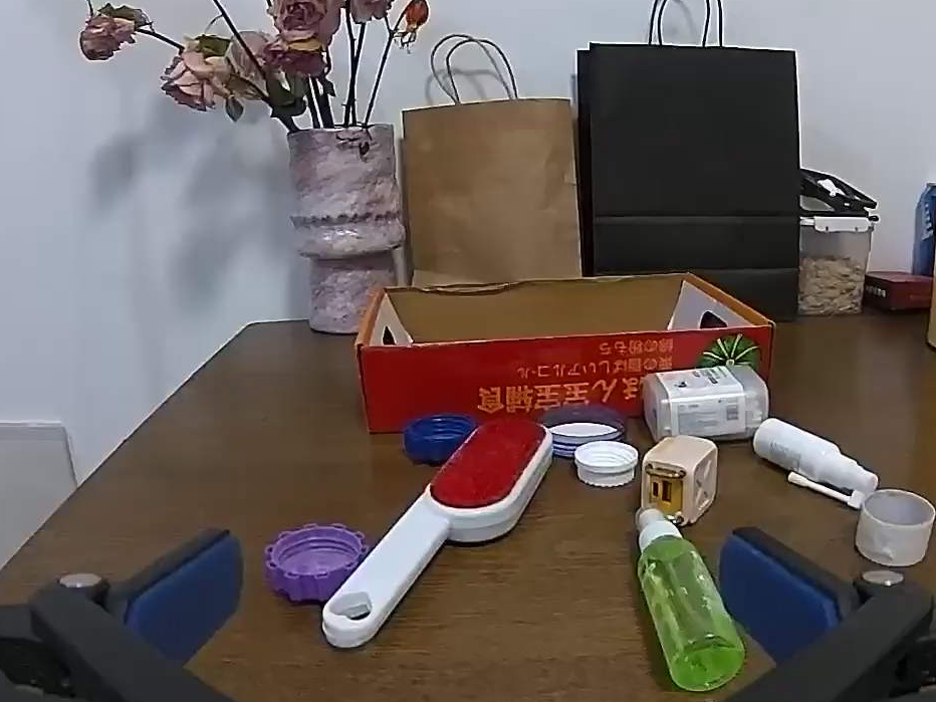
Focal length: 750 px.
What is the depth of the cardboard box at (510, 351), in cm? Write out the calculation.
Physical size ≈ 32.6 cm
Edges: (357, 362), (772, 334)
Size in the image = √((772 - 357)² + (362 - 334)²) = 416 px
Depth = focal length × physical size / size in the image = 750 × 32.6 / 416 = 58.8 cm
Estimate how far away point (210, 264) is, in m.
0.961
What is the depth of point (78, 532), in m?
0.422
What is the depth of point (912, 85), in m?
0.886
